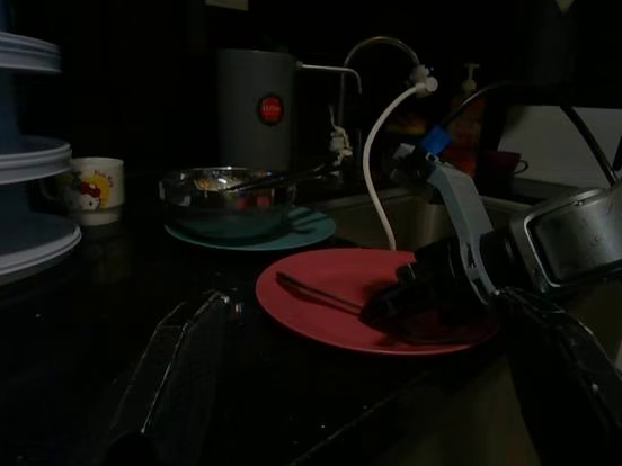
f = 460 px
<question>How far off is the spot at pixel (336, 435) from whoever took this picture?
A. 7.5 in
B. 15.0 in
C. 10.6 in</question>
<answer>C. 10.6 in</answer>
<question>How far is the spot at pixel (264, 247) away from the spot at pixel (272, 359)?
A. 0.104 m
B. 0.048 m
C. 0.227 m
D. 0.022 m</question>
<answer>C. 0.227 m</answer>
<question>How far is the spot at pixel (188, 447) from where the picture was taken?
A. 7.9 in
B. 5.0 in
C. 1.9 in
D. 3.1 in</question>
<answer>D. 3.1 in</answer>
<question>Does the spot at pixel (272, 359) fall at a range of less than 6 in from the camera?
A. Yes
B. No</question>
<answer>B. No</answer>
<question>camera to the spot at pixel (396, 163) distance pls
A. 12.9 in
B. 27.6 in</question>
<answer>A. 12.9 in</answer>
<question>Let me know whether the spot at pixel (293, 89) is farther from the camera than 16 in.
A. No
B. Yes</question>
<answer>B. Yes</answer>
